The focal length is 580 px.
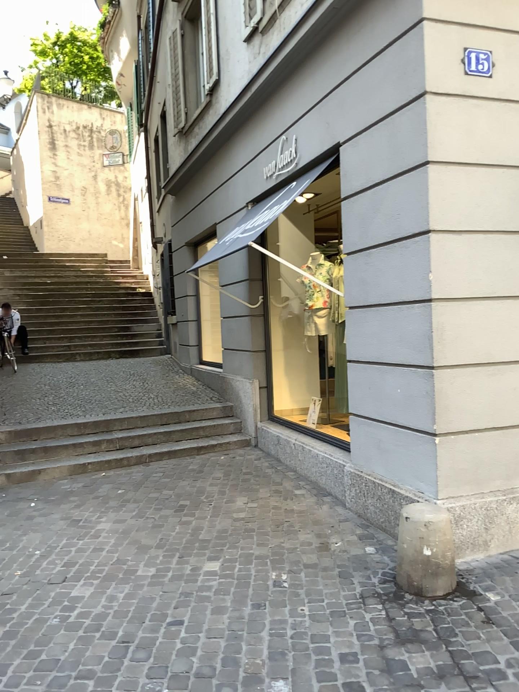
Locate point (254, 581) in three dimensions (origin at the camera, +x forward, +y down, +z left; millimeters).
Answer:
(3322, 1367, 37)

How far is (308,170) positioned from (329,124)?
540 millimetres

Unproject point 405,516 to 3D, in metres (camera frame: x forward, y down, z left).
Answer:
(3.22, 0.96, -0.81)

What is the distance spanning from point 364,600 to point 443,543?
526mm

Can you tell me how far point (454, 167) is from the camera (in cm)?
347

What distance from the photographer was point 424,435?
3545mm

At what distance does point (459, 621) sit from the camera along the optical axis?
2832 millimetres

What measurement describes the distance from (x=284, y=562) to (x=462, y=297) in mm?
1955

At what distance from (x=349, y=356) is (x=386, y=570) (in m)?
1.55

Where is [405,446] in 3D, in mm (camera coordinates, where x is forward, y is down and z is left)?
(3758, 665, -945)

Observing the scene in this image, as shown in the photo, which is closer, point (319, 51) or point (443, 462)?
point (443, 462)

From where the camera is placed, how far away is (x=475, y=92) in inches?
138

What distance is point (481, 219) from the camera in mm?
3537

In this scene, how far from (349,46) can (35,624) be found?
417 cm

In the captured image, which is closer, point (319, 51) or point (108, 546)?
point (108, 546)

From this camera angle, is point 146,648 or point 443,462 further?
point 443,462

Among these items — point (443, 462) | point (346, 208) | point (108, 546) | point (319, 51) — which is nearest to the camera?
point (443, 462)

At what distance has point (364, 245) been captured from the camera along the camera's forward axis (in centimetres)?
406

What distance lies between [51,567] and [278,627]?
1593 millimetres

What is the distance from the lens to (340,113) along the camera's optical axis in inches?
168

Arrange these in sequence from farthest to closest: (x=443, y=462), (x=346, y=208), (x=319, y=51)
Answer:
(x=319, y=51), (x=346, y=208), (x=443, y=462)

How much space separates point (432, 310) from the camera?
3434 mm

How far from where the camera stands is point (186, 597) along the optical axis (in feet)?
10.4
